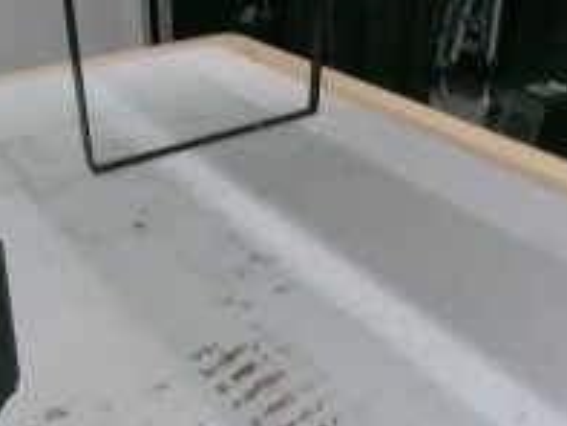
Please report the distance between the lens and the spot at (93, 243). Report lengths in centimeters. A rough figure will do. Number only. 35
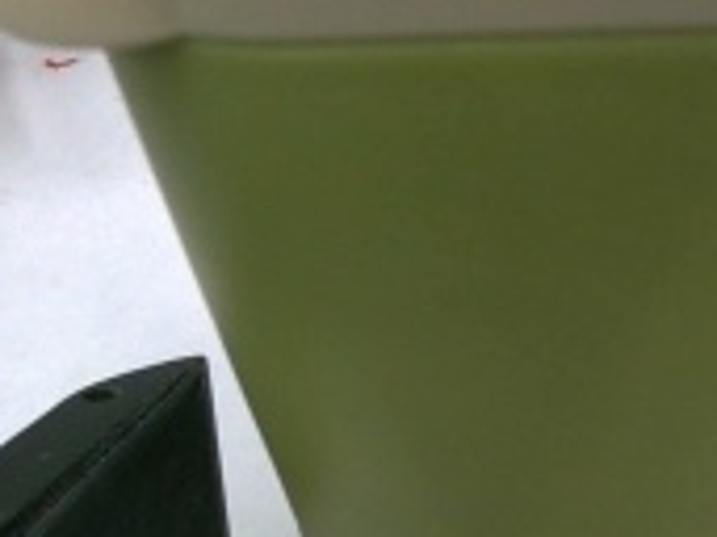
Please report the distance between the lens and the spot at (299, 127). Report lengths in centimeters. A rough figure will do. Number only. 4
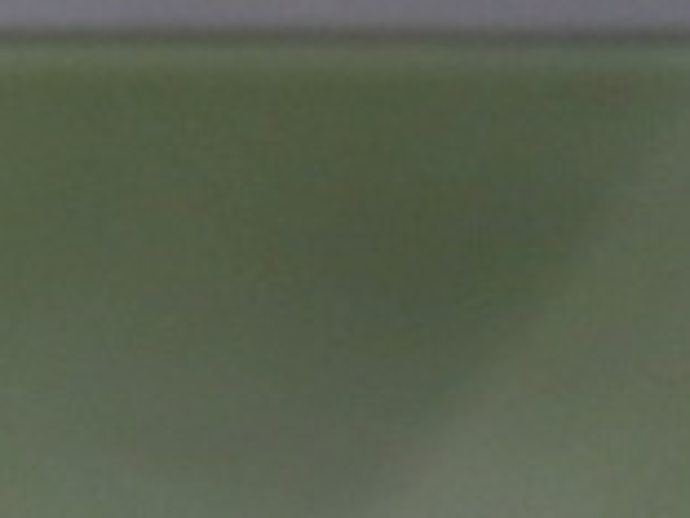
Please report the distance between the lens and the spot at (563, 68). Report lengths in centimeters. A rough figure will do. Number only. 4
